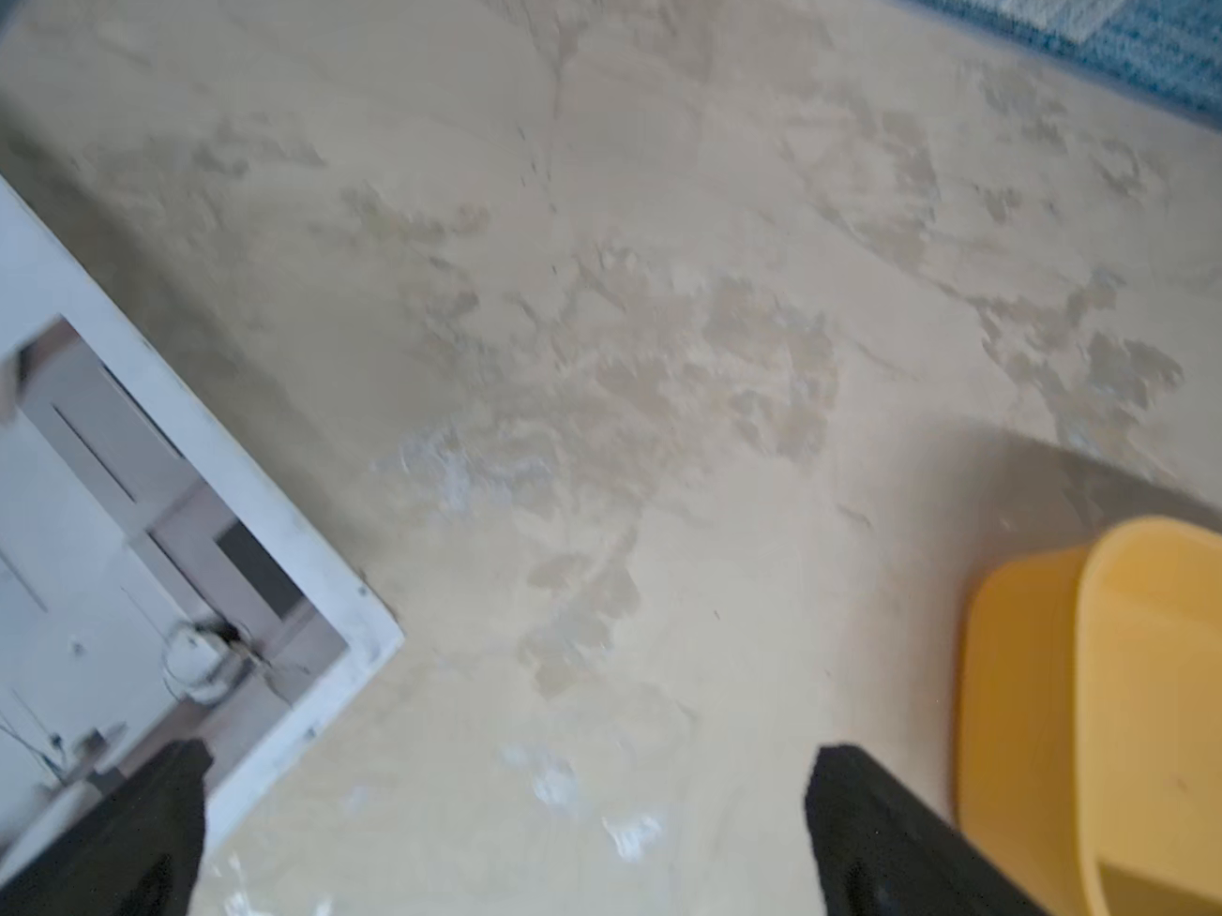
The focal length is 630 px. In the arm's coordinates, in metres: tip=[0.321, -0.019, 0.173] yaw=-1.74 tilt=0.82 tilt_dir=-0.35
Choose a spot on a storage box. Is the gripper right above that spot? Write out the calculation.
Storage box: pixel (1168, 698)
Where the gripper would land: (446, 702)
Offset right in the image ≈ 0.337 m
Offset up in the image ≈ -0.005 m
Image right, in the arm's axes = (cos(yaw), sin(yaw)) = (cos(-1.74), sin(-1.74)) = (-0.168, -0.986)
Image up, in the arm's axes = (-sin(yaw), cos(yaw)) = (0.986, -0.168)
Move = offset right · image right + offset up · image up = 0.337 · (-0.168, -0.986) + (-0.005) · (0.986, -0.168) = (-0.062, -0.331) m
Target = tip + move = (0.321, -0.019) + (-0.062, -0.331) = (0.259, -0.350) m
Length of the move = √((-0.062)² + (-0.331)²) = 0.337 m
Lined up (within 0.02 m)? 0.337 ≥ 0.02, so no
